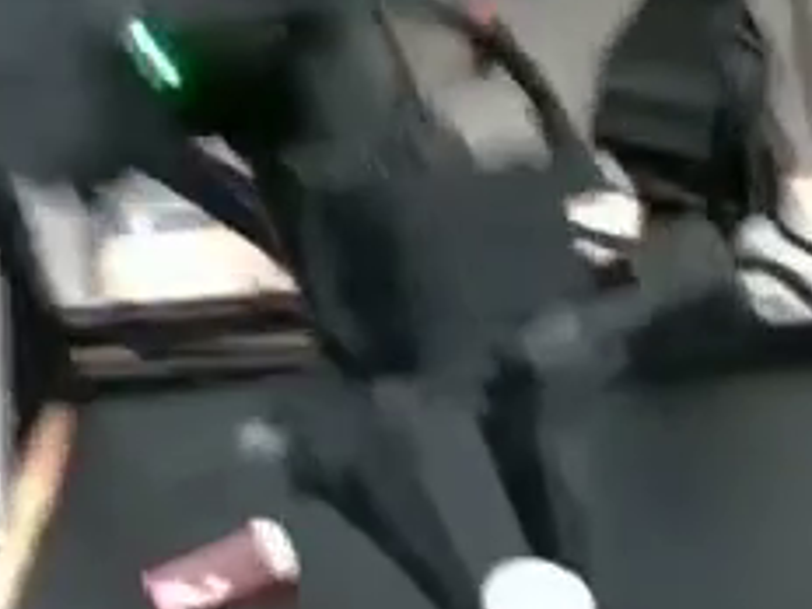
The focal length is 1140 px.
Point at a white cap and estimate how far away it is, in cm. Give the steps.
Pixel: (537, 600)
Opposite edges: (484, 603), (593, 603)
Apparent size = 593 − 484 = 109 px
True size ≈ 2.9 cm
Distance from the camera = focal length × true size ÷ apparent size = 1140 × 2.9 ÷ 109 = 30.3 cm
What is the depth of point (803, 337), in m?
0.59
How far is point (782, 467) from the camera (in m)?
0.53
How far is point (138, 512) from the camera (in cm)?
56.7
